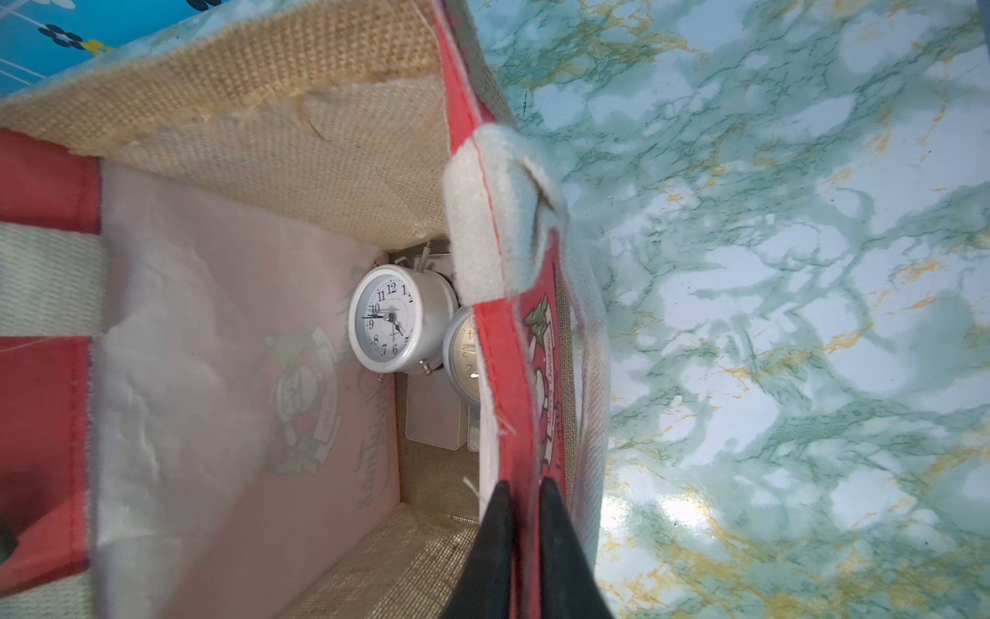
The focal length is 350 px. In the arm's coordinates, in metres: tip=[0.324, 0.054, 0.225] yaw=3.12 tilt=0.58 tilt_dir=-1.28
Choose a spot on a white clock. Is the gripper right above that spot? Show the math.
White clock: at (403, 302)
Going straight down, the gripper lands at: (561, 388)
Error right in the picture ≈ -0.111 m
Error up in the picture ≈ 0.066 m
Picture right, in the arm's axes = (cos(yaw), sin(yaw)) = (cos(3.12), sin(3.12)) = (-1.000, 0.022)
Picture up, in the arm's axes = (-sin(yaw), cos(yaw)) = (-0.022, -1.000)
Move = error right · picture right + error up · picture up = -0.111 · (-1.000, 0.022) + 0.066 · (-0.022, -1.000) = (0.110, -0.068) m
Target = tip + move = (0.324, 0.054) + (0.110, -0.068) = (0.434, -0.014) m
Distance to move = √(0.110² + (-0.068)²) = 0.129 m
Lined up (within 0.02 m)? 0.129 ≥ 0.02, so no
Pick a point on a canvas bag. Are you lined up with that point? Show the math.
Canvas bag: at (290, 110)
Going straight down, the gripper lands at: (561, 388)
Error right in the picture ≈ -0.081 m
Error up in the picture ≈ 0.115 m
Picture right, in the arm's axes = (cos(yaw), sin(yaw)) = (cos(3.12), sin(3.12)) = (-1.000, 0.022)
Picture up, in the arm's axes = (-sin(yaw), cos(yaw)) = (-0.022, -1.000)
Move = error right · picture right + error up · picture up = -0.081 · (-1.000, 0.022) + 0.115 · (-0.022, -1.000) = (0.078, -0.117) m
Target = tip + move = (0.324, 0.054) + (0.078, -0.117) = (0.402, -0.063) m
Distance to move = √(0.078² + (-0.117)²) = 0.141 m
Lined up (within 0.02 m)? 0.141 ≥ 0.02, so no
